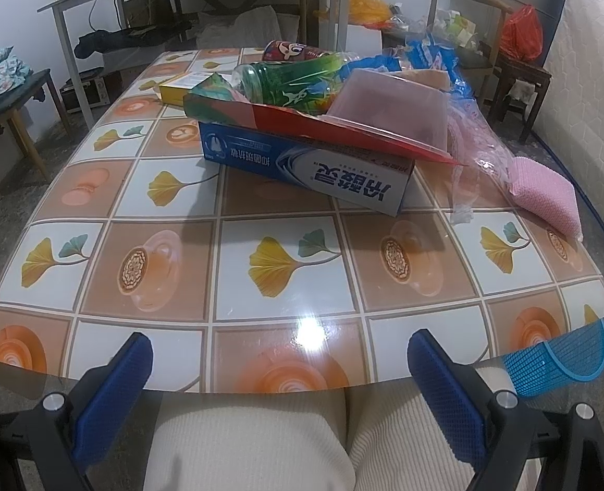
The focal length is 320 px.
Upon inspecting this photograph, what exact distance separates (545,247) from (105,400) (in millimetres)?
361

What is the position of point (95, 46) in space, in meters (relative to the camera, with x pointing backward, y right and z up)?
(-0.978, -0.883, 0.877)

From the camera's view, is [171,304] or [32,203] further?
[32,203]

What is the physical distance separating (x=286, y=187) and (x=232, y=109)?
4.27 inches

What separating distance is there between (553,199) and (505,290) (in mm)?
141

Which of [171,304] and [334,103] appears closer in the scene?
[171,304]

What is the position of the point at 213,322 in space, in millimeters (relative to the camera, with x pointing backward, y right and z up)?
(-199, -57, -50)

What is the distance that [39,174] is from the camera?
1123mm

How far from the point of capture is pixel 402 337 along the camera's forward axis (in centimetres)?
20.0

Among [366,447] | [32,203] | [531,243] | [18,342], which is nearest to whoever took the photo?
[18,342]

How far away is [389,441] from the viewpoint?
0.661ft

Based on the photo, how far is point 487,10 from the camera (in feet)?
4.168

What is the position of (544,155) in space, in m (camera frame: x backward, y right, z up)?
(-1.348, 1.352, 0.495)

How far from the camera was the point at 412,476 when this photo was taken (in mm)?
170

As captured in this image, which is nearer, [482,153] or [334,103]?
[334,103]

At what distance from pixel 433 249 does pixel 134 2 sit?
6.622 ft

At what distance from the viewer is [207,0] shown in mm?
1473

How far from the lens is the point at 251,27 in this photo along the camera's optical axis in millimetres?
1282

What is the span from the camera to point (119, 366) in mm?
81

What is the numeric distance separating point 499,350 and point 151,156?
37.6 cm

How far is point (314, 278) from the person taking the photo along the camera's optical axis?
227 mm

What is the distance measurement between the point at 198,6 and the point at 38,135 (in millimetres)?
1279

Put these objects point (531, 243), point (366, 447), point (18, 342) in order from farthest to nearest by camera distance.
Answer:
1. point (531, 243)
2. point (366, 447)
3. point (18, 342)
